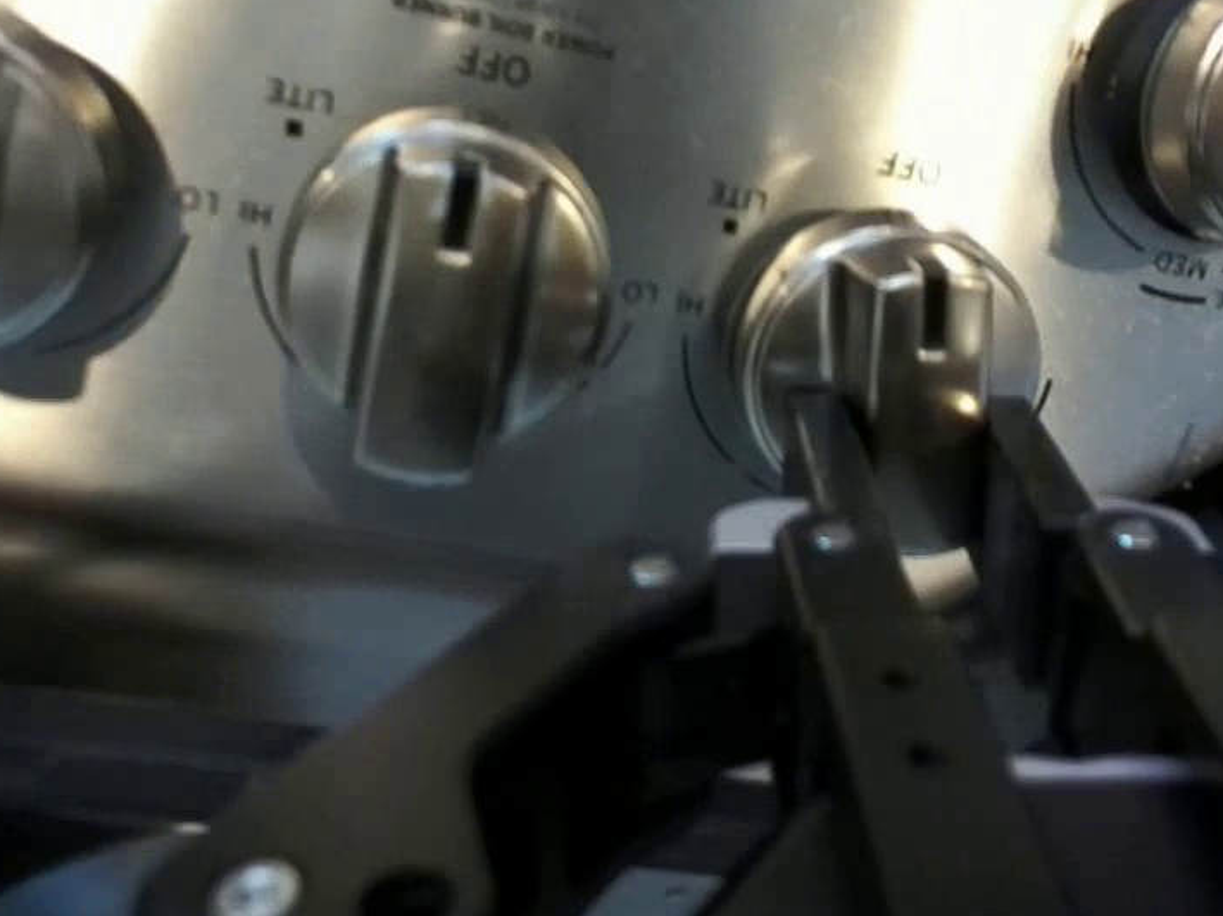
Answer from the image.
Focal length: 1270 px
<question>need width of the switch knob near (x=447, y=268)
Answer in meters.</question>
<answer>0.041 meters.</answer>
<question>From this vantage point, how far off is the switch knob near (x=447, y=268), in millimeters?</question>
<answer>139 millimeters.</answer>
